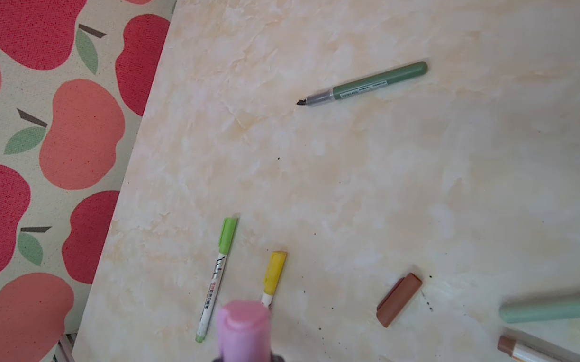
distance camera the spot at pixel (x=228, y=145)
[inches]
about 15.9 in

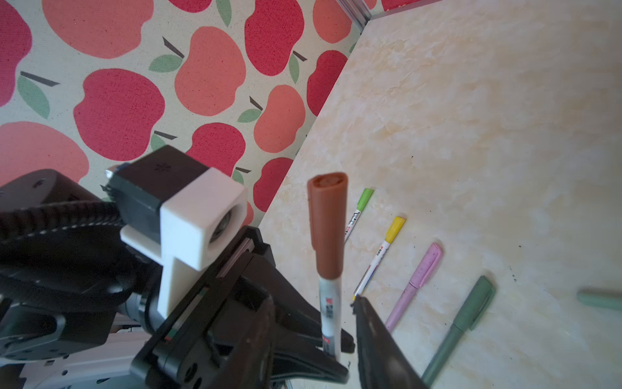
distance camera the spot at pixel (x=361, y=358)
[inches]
about 3.0 in

